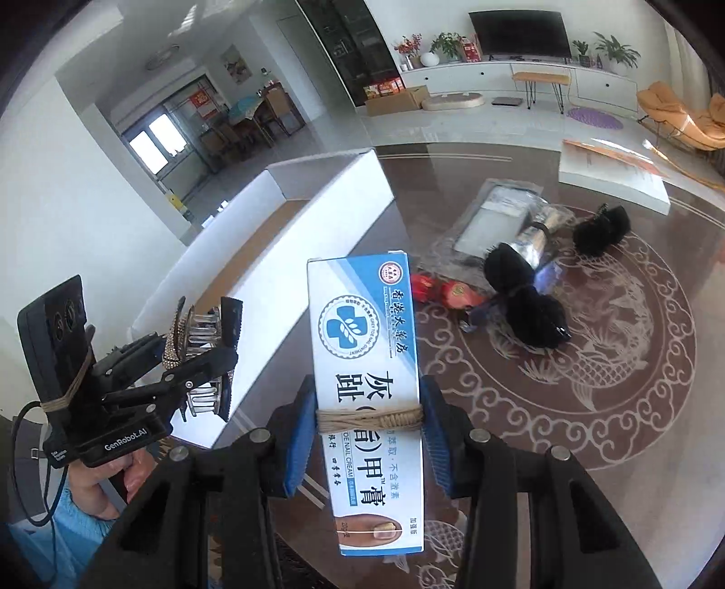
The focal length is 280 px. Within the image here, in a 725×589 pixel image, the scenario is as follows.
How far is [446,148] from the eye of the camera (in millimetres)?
497

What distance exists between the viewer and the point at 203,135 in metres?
3.851

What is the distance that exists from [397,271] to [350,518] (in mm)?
107

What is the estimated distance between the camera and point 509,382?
0.722ft

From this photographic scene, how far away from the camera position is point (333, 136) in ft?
8.850

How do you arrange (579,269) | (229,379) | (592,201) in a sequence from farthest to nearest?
1. (592,201)
2. (579,269)
3. (229,379)

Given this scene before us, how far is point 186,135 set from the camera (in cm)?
365.6

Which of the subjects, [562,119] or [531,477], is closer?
[531,477]

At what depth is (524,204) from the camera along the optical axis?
12.29 inches

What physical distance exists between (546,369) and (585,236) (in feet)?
0.501

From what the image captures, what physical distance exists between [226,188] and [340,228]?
146.53 inches

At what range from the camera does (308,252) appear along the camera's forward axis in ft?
1.159

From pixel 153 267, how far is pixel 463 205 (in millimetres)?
2166

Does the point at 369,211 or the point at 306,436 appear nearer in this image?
the point at 306,436

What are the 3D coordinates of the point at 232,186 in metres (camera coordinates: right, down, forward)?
(-1.779, -1.653, 3.117)

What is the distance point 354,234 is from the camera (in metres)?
0.409

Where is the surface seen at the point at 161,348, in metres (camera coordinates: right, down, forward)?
(-0.168, 0.030, 0.181)

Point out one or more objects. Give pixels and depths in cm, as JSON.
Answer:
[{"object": "nail cream carton", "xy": [368, 363], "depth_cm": 10.2}]
